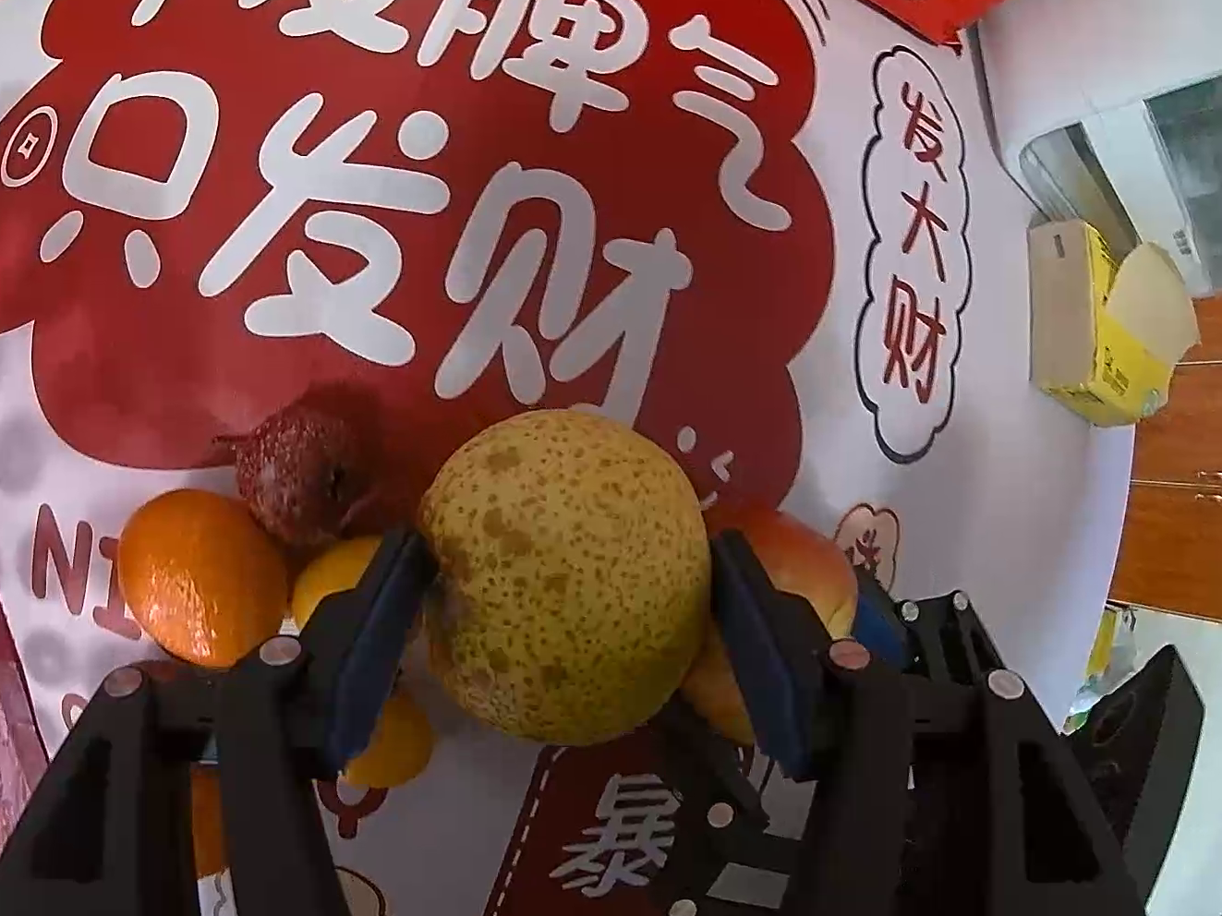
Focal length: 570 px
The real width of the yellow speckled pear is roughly 2.1 inches.
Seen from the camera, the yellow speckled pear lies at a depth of 3.7 inches.
